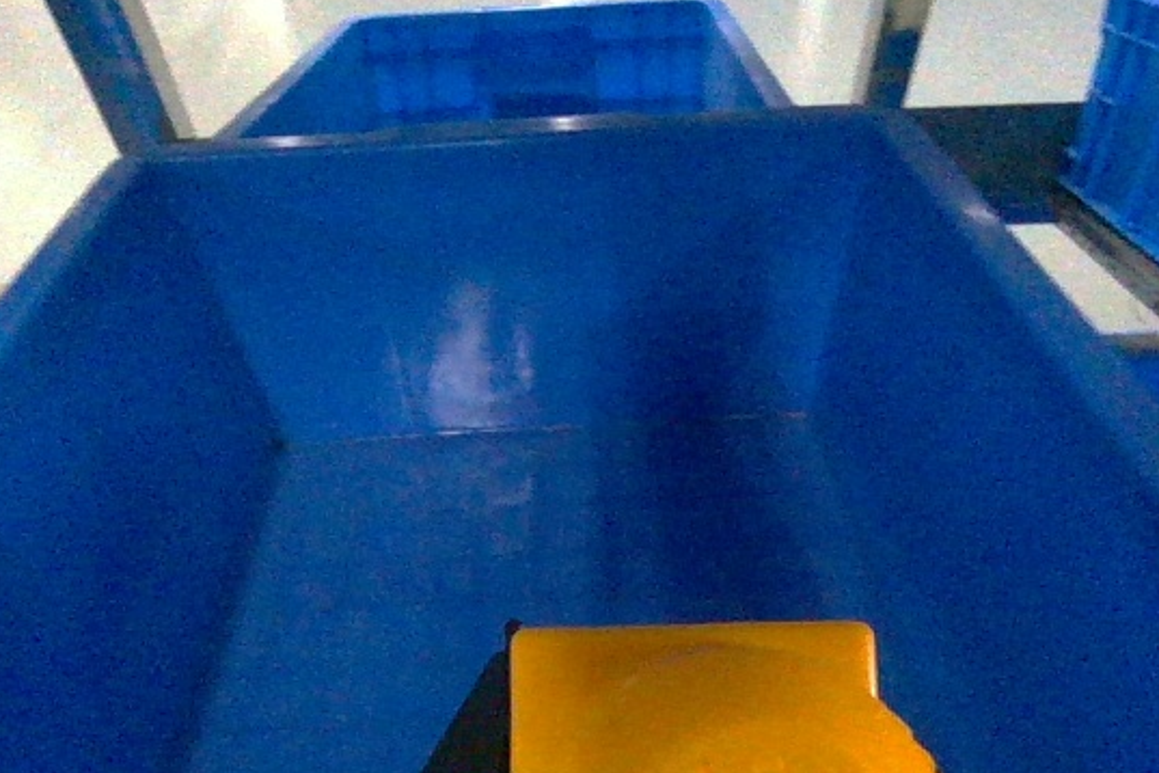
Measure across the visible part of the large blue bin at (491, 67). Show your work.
Physical size ≈ 33.8 cm
Edge pixels: (280, 79), (756, 52)
Size in the image = √((756 - 280)² + (79 - 52)²) = 477 px
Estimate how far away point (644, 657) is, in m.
0.074
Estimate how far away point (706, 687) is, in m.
0.069
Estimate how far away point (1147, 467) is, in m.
0.214
